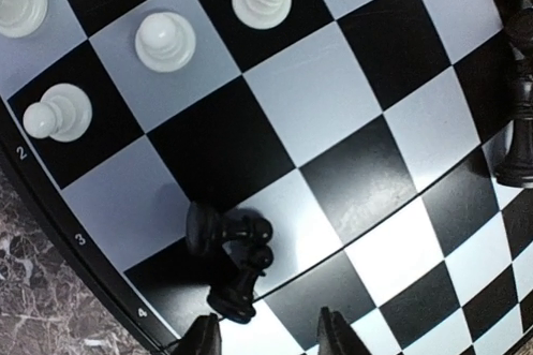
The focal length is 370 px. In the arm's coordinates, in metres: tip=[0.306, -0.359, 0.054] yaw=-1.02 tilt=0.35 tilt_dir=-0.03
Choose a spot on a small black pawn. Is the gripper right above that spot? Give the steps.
Small black pawn: at (231, 299)
Where the gripper would land: (256, 294)
Error right in the image ~ -0.009 m
Error up in the image ~ 0.006 m
Image right, in the arm's axes = (cos(yaw), sin(yaw)) = (cos(-1.02), sin(-1.02)) = (0.523, -0.852)
Image up, in the arm's axes = (-sin(yaw), cos(yaw)) = (0.852, 0.523)
Move = error right * image right + error up * image up = -0.009 * (0.523, -0.852) + 0.006 * (0.852, 0.523) = (0.000, 0.011) m
Goal = tip + move = (0.306, -0.359) + (0.000, 0.011) = (0.306, -0.348) m
Length of the move = sqrt(0.000**2 + 0.011**2) = 0.011 m
Lined up (within 0.02 m)? 0.011 < 0.02, so yes
